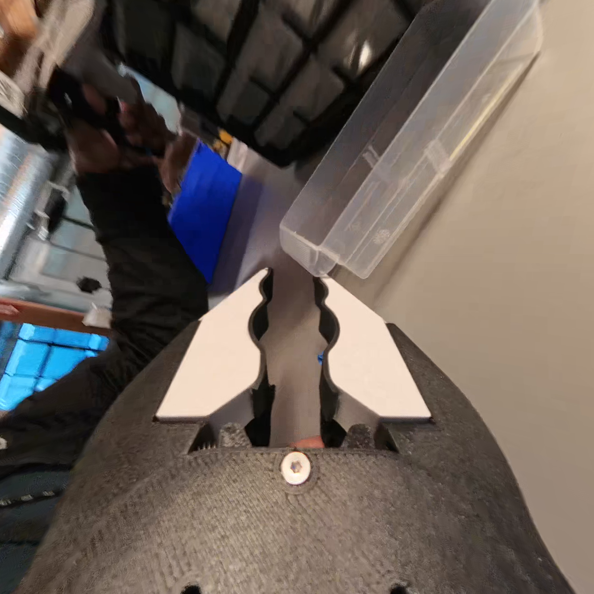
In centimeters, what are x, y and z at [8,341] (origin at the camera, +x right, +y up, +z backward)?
(-506.8, -77.4, -437.8)

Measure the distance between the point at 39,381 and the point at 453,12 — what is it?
6979 millimetres

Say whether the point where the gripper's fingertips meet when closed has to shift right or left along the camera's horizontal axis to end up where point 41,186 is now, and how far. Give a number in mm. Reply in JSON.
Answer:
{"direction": "left", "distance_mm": 4234}

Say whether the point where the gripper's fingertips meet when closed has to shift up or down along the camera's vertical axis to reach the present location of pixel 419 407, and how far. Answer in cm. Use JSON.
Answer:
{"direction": "down", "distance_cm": 4.4}

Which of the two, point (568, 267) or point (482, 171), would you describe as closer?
point (568, 267)

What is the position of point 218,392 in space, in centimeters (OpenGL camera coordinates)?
(-2.2, -2.6, -6.9)

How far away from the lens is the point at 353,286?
0.568 ft

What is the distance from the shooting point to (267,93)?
24.1cm

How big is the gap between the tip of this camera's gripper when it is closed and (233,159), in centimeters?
66.9

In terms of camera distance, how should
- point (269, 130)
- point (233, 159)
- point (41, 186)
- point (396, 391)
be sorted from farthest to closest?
1. point (41, 186)
2. point (233, 159)
3. point (269, 130)
4. point (396, 391)

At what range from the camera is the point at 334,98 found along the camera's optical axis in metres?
0.230

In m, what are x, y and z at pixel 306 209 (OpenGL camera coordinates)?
(0.007, 0.065, -0.186)

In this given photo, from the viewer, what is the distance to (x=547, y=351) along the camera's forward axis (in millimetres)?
87

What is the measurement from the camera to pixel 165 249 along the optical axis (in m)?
0.351

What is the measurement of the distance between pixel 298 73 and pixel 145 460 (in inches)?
11.11

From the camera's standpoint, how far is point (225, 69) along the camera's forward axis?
227 mm

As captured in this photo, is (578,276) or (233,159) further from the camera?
(233,159)

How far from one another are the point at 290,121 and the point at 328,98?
0.050 meters

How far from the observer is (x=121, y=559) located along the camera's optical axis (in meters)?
0.039

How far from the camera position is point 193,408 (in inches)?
2.55

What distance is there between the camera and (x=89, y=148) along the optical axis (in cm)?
27.8

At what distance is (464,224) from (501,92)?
0.064 meters

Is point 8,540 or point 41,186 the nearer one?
point 8,540

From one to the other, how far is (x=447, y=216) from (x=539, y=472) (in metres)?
0.112

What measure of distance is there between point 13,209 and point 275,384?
5.712 metres

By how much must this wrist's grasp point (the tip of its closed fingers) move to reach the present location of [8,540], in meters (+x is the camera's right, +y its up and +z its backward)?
(-0.202, -0.186, -0.023)

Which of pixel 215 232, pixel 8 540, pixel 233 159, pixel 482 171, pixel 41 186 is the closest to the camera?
pixel 482 171
